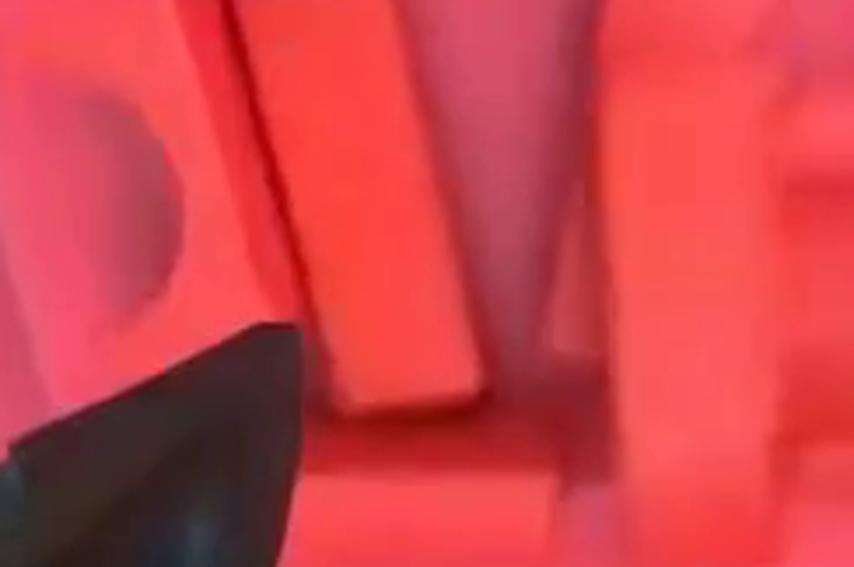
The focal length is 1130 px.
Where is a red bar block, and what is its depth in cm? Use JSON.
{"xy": [313, 1], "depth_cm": 16.9}
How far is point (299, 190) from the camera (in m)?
0.171
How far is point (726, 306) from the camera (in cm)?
15.3
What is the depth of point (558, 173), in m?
0.178
